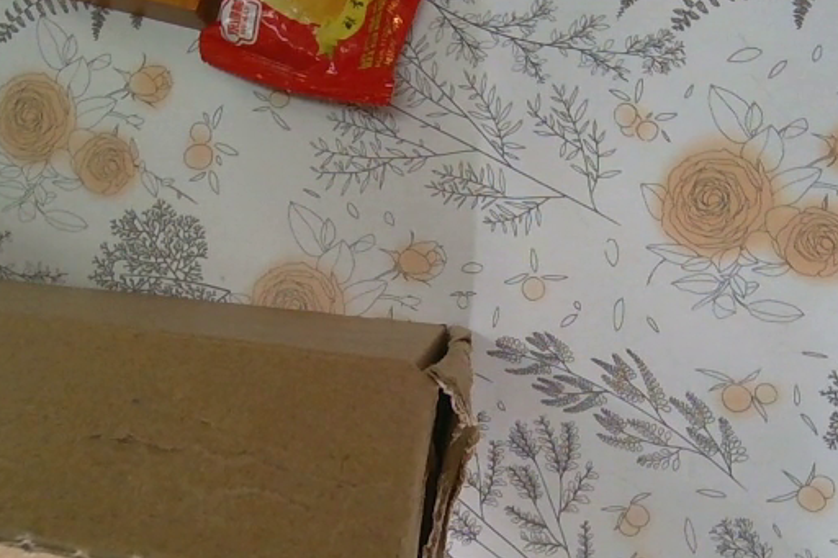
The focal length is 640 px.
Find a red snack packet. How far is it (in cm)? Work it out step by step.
Position in the image: (313, 28)
Edge pixels: (203, 33), (408, 33)
Size in pixels = 408 - 203 = 205 px
Real size ≈ 8.3 cm
Depth = focal length · real size / size in pixels = 640 · 8.3 / 205 = 25.9 cm
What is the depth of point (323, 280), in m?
0.27
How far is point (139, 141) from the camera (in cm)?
27.5
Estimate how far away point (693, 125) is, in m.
0.25
